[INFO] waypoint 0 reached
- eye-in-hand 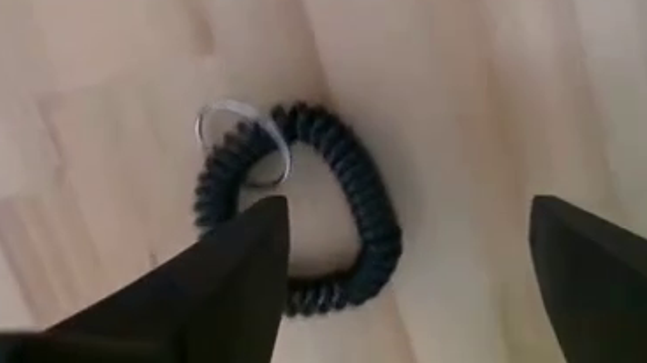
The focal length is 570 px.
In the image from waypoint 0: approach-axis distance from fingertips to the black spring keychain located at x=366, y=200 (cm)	1.3
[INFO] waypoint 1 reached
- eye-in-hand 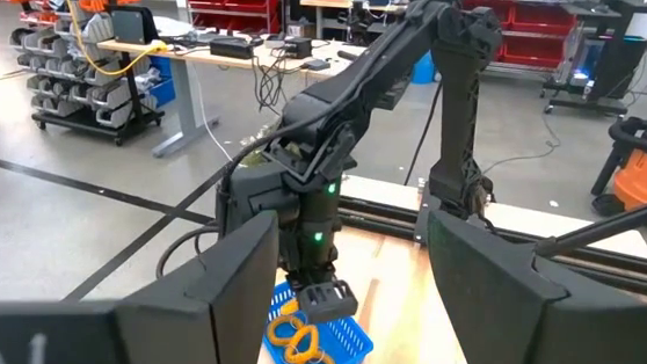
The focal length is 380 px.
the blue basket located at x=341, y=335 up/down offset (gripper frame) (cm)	down: 33.2
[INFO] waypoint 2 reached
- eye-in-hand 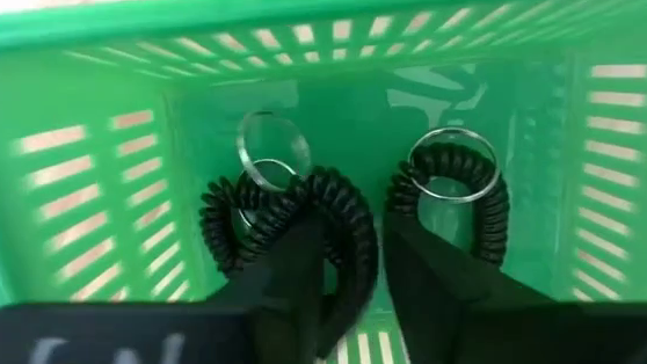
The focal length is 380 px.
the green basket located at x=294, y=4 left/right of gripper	left
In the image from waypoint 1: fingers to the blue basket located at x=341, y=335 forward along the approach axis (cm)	29.8
